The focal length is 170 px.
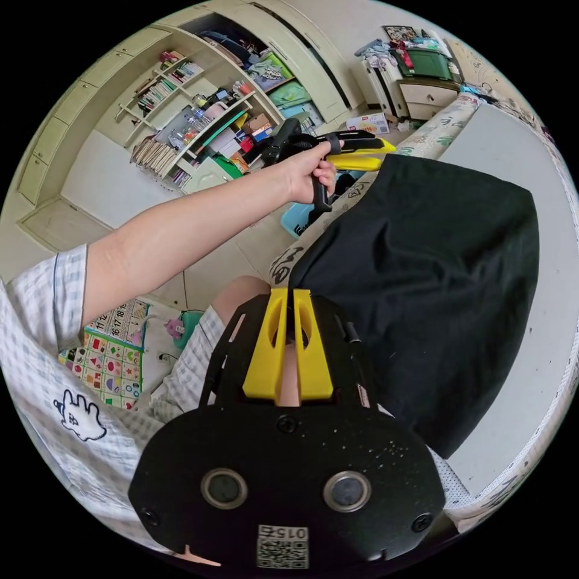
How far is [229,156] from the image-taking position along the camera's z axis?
163.8 cm

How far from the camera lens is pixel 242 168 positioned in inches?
72.60

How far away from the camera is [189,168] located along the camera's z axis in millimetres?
1350
